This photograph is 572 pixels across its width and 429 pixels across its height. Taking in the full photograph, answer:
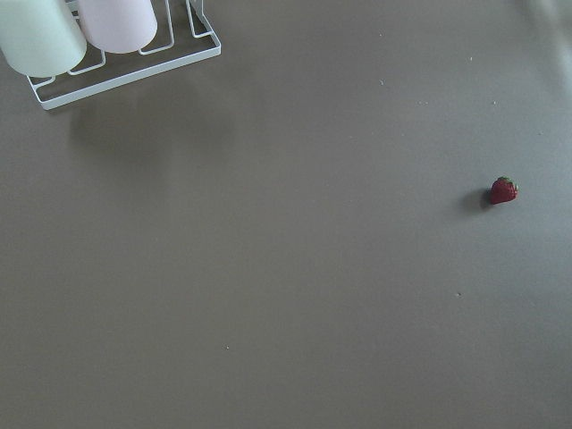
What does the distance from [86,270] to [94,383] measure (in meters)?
0.113

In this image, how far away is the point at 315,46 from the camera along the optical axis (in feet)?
1.936

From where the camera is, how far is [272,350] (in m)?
0.439

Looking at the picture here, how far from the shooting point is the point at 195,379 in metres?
0.416

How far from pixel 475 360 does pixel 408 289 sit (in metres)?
0.108

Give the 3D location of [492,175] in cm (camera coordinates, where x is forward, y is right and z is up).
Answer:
(56.9, 28.3, 5.7)

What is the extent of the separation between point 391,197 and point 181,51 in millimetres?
330

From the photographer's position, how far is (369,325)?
46.7 cm

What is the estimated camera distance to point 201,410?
408 mm

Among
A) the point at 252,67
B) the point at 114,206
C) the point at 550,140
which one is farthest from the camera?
the point at 550,140

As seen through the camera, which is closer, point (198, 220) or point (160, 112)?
point (198, 220)

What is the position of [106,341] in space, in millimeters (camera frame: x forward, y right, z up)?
(414, -179, -124)

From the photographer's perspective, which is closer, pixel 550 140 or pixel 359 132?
pixel 359 132

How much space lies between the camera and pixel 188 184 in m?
0.485

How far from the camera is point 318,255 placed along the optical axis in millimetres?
484

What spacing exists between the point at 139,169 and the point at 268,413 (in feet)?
0.988

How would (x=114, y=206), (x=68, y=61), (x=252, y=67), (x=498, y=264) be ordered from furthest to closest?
(x=252, y=67), (x=498, y=264), (x=114, y=206), (x=68, y=61)

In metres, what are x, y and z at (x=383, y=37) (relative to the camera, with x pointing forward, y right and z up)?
(0.620, 0.145, 0.267)

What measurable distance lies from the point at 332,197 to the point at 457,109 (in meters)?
0.244

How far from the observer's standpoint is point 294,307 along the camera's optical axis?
45.9 centimetres

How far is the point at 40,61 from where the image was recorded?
0.395 m

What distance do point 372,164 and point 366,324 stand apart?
205mm
